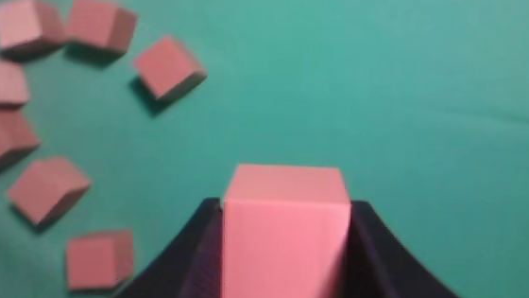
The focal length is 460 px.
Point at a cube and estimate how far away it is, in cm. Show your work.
Pixel: (287, 213)
Edges: (224, 242), (345, 247)
Size in pixels = √((345 − 224)² + (247 − 242)²) = 121 px
Real size ≈ 2.8 cm
Depth = focal length × real size ÷ size in pixels = 460 × 2.8 ÷ 121 = 10.6 cm
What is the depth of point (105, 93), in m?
0.322
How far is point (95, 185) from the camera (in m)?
0.320
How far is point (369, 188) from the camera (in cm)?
30.0
